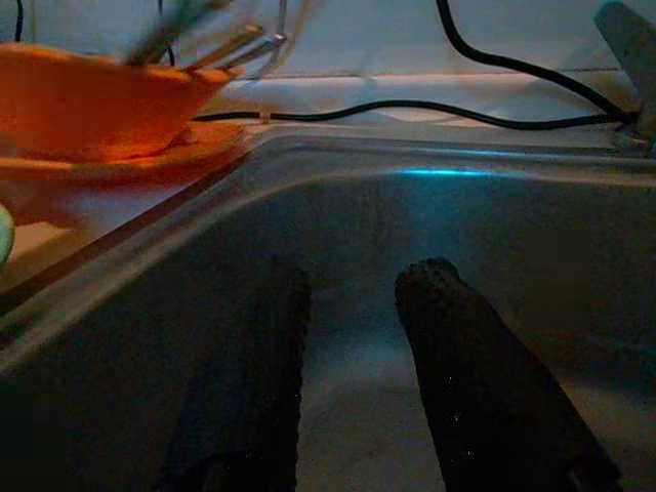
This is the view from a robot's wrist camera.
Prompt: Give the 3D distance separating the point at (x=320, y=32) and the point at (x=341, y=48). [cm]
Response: 2 centimetres.

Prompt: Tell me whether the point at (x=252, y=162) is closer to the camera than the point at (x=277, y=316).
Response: No.

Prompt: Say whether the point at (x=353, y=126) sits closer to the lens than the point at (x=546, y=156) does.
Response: No.

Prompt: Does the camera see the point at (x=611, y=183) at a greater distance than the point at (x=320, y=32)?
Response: No.

